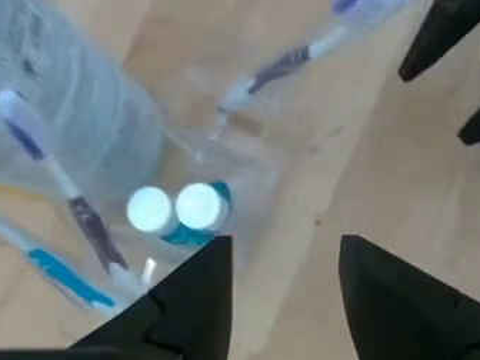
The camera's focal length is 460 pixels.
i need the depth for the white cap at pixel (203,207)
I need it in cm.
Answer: 22
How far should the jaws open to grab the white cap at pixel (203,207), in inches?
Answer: 1
